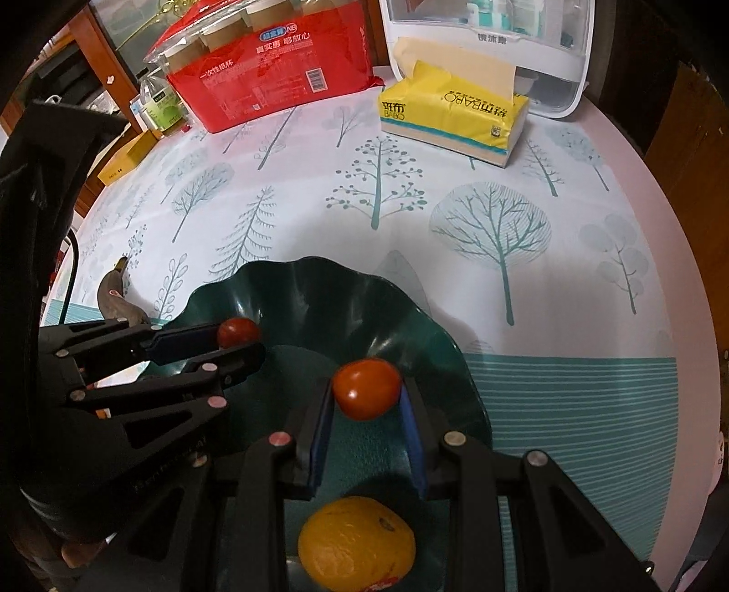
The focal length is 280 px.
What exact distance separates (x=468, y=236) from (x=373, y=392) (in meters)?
0.14

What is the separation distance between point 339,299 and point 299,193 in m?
0.13

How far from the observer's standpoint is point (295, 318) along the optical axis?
0.17m

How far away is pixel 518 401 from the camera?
0.14m

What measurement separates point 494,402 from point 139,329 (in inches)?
7.97

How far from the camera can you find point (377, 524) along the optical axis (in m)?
0.09

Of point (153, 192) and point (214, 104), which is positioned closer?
point (214, 104)

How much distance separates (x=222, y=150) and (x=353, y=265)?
0.30m

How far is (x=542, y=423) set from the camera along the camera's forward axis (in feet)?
0.42

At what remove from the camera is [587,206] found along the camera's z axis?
178 mm

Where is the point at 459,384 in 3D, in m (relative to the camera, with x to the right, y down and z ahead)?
(0.046, 0.034, 0.127)

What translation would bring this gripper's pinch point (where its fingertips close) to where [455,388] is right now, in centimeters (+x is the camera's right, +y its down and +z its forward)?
(4.3, 0.0, -0.2)

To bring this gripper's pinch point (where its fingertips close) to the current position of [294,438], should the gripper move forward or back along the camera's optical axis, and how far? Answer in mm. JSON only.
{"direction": "back", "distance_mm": 53}

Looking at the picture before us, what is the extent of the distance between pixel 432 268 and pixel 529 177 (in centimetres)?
14.1

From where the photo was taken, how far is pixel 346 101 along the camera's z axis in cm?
29.6

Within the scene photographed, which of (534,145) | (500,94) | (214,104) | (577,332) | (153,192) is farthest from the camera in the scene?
(153,192)

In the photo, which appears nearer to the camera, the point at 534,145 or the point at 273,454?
the point at 273,454

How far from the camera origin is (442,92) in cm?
18.0

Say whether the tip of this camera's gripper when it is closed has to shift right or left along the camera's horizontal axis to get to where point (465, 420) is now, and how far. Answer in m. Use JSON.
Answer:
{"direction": "right", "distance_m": 0.046}

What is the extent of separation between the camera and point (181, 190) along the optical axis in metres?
0.28

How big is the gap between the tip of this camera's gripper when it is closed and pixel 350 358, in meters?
0.03

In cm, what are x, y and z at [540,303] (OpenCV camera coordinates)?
(11.5, -0.7, 15.7)

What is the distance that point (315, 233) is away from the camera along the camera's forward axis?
0.21m

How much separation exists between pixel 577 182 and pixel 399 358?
0.24m

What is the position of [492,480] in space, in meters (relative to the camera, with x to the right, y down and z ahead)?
(0.032, 0.042, 0.056)

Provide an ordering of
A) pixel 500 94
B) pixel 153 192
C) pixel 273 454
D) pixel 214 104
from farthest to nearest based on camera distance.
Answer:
pixel 153 192
pixel 214 104
pixel 500 94
pixel 273 454

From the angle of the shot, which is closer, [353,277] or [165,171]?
[353,277]
